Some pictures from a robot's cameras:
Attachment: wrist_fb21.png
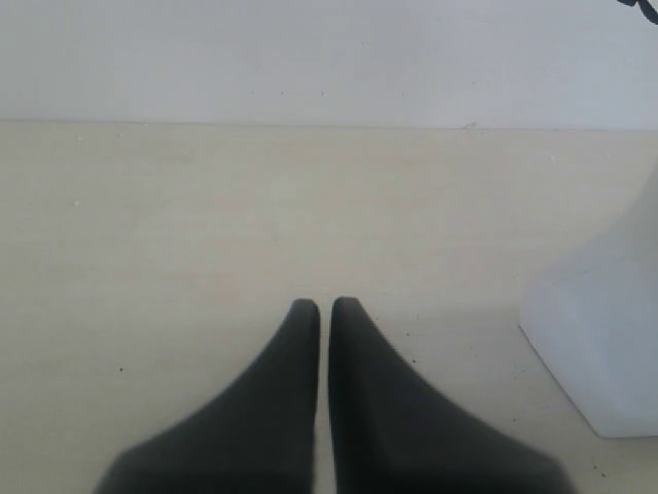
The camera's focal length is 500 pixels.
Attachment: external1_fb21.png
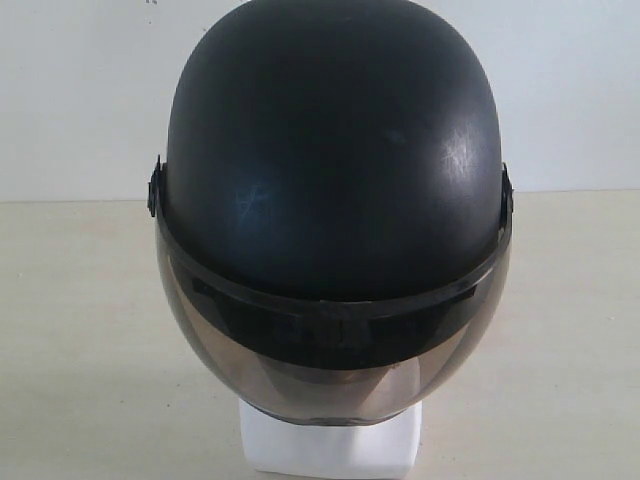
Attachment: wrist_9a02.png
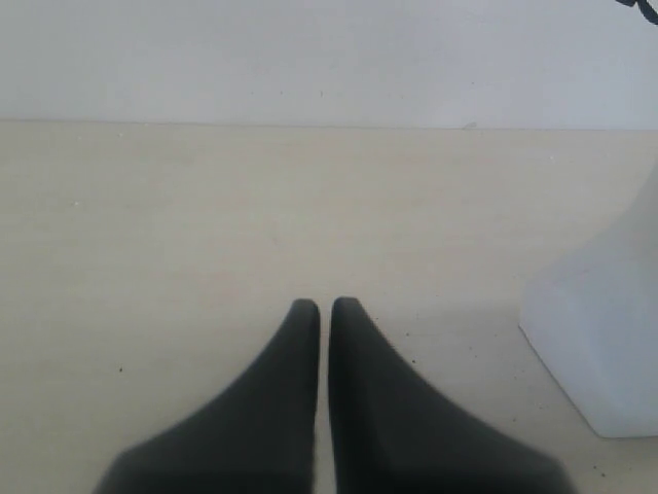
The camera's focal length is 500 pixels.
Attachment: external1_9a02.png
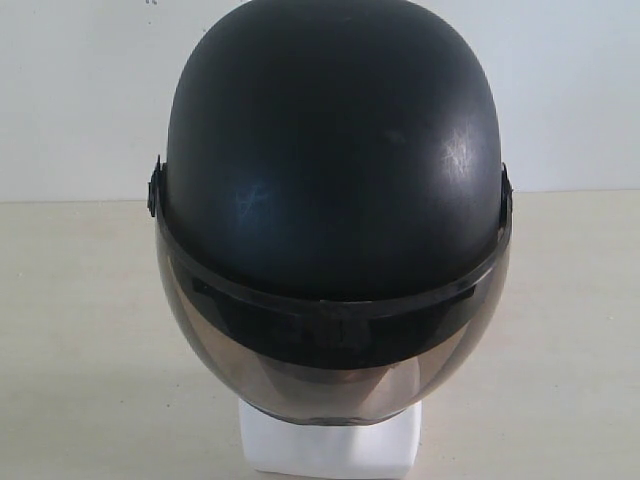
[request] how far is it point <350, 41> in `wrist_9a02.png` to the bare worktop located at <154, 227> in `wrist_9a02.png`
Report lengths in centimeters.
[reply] About 34 centimetres, straight-line.
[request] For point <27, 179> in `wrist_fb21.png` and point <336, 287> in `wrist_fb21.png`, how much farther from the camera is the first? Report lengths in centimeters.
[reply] Point <27, 179> in `wrist_fb21.png` is 10 centimetres farther back.
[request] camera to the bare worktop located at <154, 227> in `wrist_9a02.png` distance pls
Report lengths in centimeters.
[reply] Depth: 47 centimetres.
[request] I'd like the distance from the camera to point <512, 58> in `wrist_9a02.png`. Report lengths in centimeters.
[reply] About 69 centimetres from the camera.
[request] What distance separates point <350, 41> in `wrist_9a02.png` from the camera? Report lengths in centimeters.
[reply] 64 centimetres from the camera.
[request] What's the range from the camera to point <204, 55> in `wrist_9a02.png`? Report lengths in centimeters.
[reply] Roughly 62 centimetres from the viewpoint.
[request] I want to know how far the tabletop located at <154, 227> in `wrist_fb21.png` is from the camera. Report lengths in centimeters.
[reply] Roughly 47 centimetres from the viewpoint.
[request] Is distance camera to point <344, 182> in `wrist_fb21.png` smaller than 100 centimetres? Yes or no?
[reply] yes
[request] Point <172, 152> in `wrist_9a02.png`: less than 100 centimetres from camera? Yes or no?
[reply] yes
